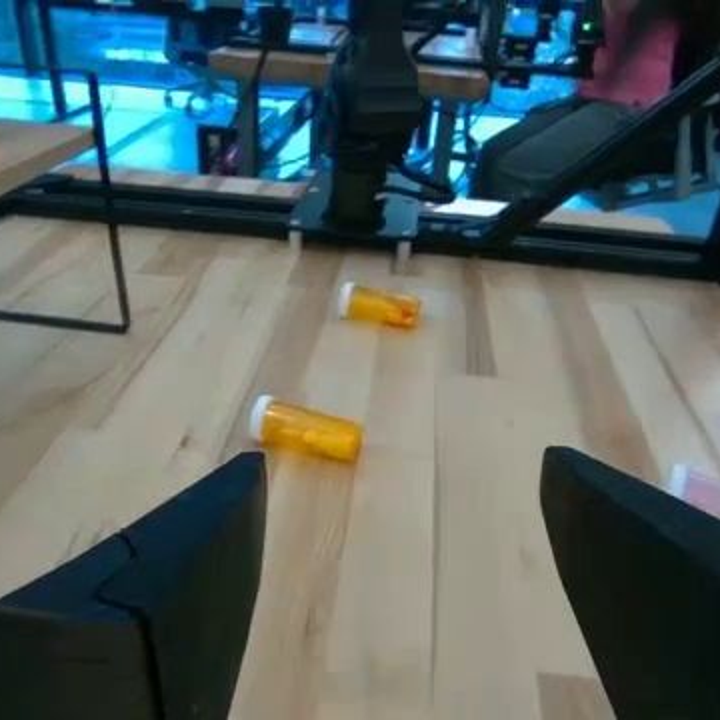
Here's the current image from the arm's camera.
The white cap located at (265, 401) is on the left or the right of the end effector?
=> left
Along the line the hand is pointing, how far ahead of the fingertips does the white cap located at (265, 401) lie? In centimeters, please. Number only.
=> 25.3
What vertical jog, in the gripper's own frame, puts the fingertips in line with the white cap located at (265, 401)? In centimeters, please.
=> down 9.3
